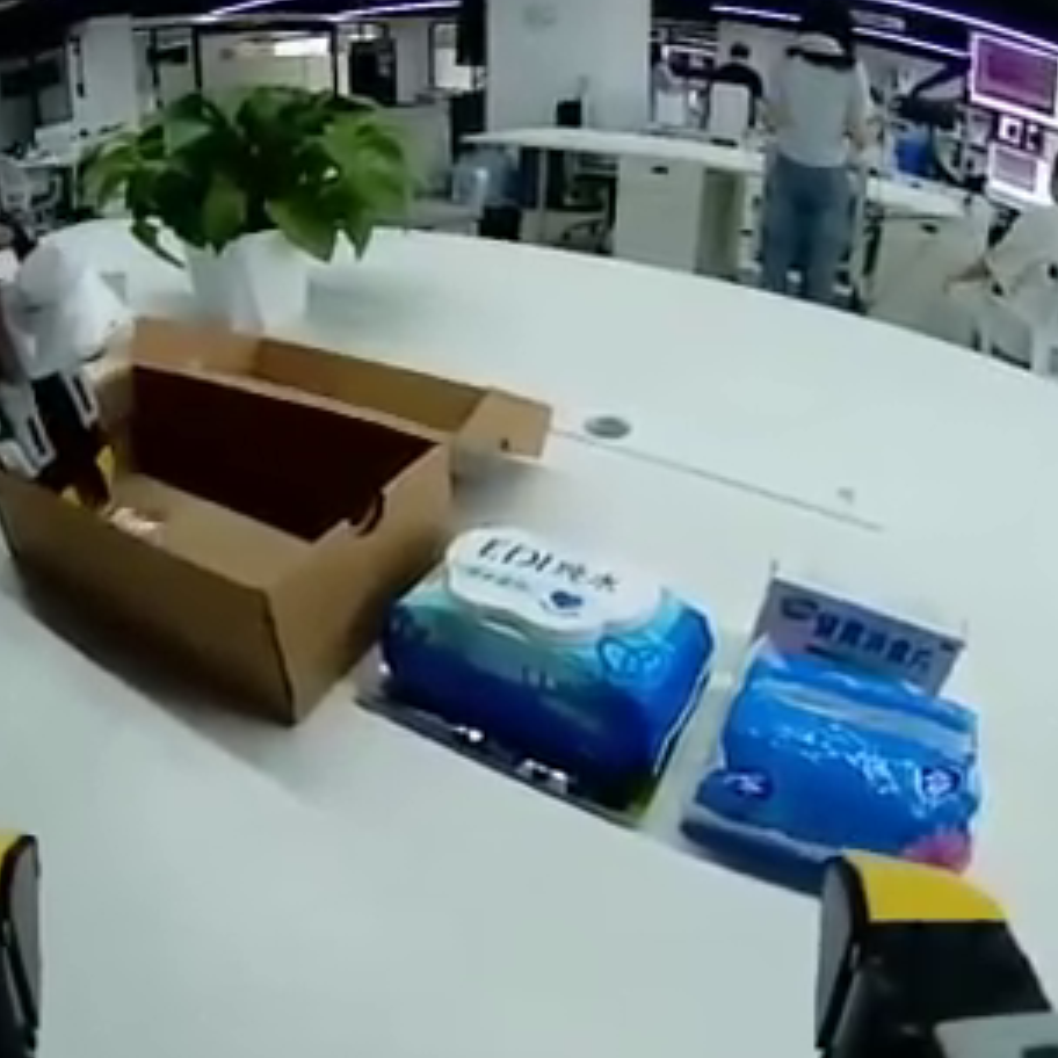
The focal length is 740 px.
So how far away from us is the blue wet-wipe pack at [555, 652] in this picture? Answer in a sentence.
The blue wet-wipe pack at [555, 652] is at a depth of 31.4cm.
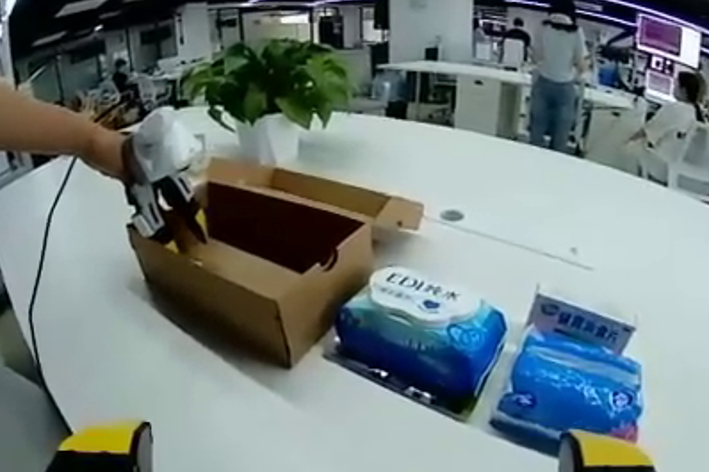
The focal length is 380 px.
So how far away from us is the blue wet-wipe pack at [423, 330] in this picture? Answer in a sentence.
The blue wet-wipe pack at [423, 330] is at a depth of 31.1cm.
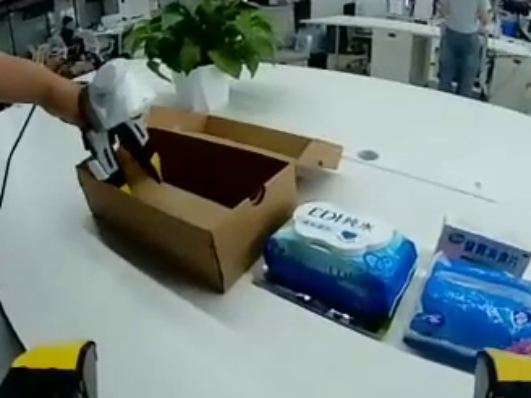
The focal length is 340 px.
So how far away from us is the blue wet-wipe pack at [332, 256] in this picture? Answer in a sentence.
The blue wet-wipe pack at [332, 256] is at a depth of 32.2cm.
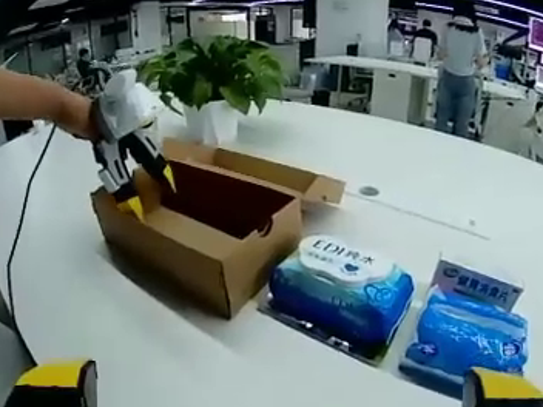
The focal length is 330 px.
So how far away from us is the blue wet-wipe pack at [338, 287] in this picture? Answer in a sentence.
The blue wet-wipe pack at [338, 287] is at a depth of 32.1cm.
